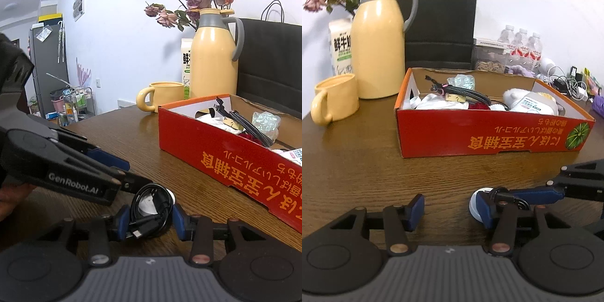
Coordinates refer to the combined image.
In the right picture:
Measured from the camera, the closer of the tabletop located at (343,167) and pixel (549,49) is the tabletop located at (343,167).
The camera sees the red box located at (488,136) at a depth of 22.1 cm.
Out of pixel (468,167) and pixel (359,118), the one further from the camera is pixel (359,118).
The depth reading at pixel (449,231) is 15.3 cm.
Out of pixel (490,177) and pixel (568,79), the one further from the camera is pixel (568,79).
